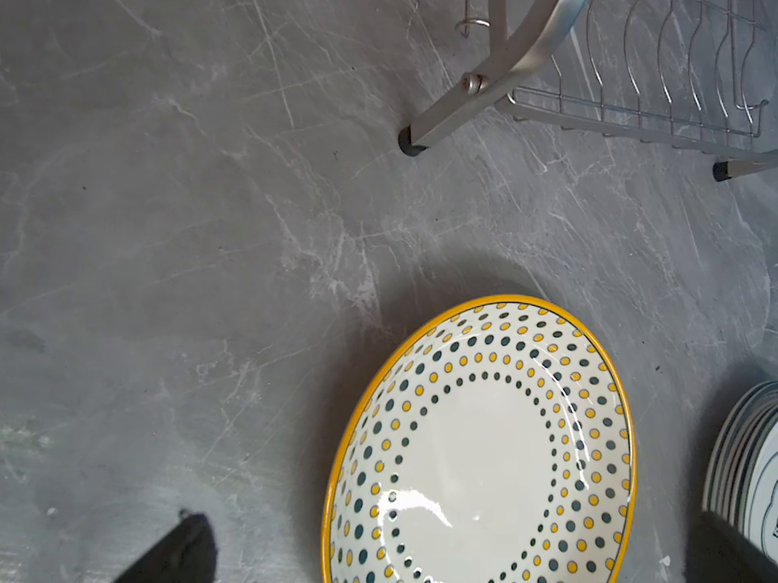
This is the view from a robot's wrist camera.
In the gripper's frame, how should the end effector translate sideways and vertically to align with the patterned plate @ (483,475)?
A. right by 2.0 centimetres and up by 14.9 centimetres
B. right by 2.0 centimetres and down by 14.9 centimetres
B
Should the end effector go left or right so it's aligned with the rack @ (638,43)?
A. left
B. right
B
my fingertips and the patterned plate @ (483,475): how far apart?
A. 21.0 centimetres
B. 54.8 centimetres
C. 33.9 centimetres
A
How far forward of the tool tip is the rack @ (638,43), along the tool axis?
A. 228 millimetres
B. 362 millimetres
B
